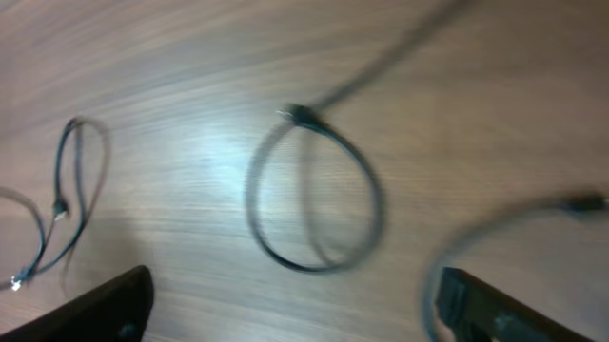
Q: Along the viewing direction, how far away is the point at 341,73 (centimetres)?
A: 26.4 cm
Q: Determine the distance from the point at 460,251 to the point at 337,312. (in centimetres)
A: 10.6 cm
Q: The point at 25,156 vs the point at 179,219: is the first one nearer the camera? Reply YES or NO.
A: NO
